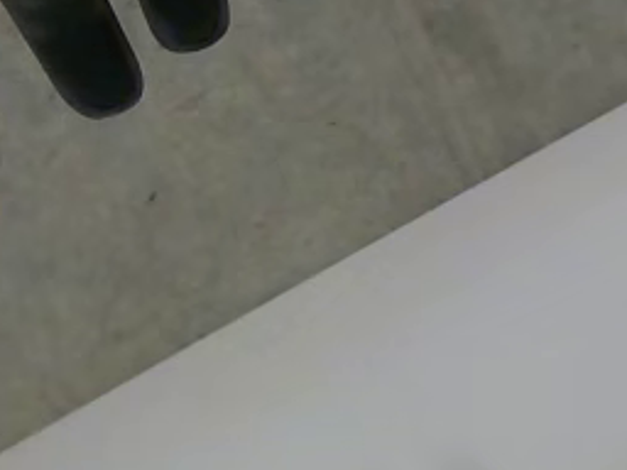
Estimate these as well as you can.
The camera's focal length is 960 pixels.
> Is the surface at (x=510, y=116) less than 110 cm out from the lens?
Yes
> How far off is the surface at (x=295, y=209) from whoever took this picture? Use cm.
68.7 cm
> Along the viewing direction, how far away is the surface at (x=493, y=177)? Use cm.
70.1 cm
> Estimate how far from the lens the surface at (x=586, y=23) is. Use cm.
70.4 cm
